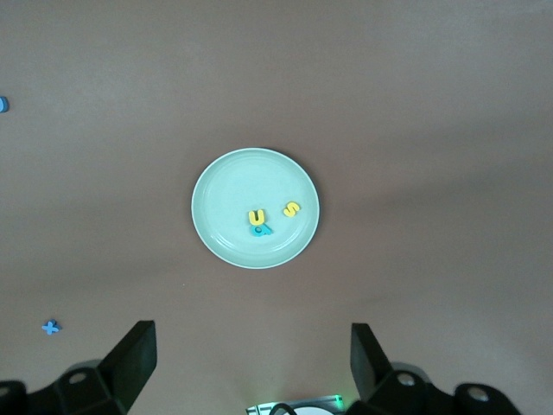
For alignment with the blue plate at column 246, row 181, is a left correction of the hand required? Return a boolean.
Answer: true
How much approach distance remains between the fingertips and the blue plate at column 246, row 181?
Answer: 36.9 centimeters
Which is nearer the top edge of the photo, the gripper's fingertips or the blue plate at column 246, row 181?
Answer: the blue plate at column 246, row 181
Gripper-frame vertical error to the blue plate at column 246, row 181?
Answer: up: 6.1 centimeters
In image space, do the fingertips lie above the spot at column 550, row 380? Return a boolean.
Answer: true
